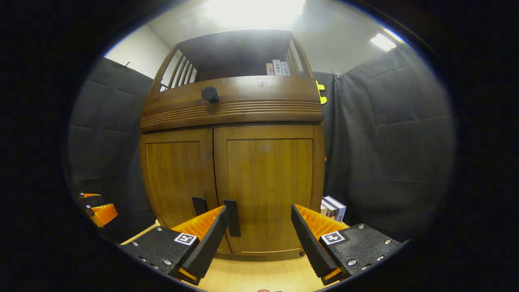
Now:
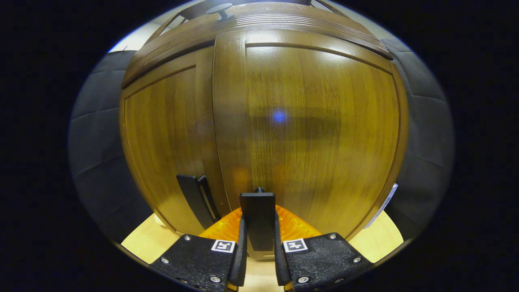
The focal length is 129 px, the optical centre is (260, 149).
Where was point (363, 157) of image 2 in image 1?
[286, 190]
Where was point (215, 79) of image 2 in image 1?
[215, 153]
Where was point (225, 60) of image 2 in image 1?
[219, 144]
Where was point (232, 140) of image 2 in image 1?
[222, 181]
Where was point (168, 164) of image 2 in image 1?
[185, 190]
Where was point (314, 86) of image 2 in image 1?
[258, 159]
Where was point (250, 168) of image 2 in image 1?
[229, 194]
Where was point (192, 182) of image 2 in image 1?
[201, 199]
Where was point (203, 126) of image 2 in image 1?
[209, 174]
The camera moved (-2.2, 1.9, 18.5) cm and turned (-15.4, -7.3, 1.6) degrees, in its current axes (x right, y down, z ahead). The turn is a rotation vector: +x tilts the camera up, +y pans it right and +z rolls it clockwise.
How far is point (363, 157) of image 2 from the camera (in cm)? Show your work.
Match in image 1: (286, 190)
Lens distortion: too large to triangulate
Estimated depth ≈ 12.5 cm
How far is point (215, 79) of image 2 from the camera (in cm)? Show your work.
Match in image 1: (215, 153)
Lens distortion: too large to triangulate
Estimated depth ≈ 11.7 cm
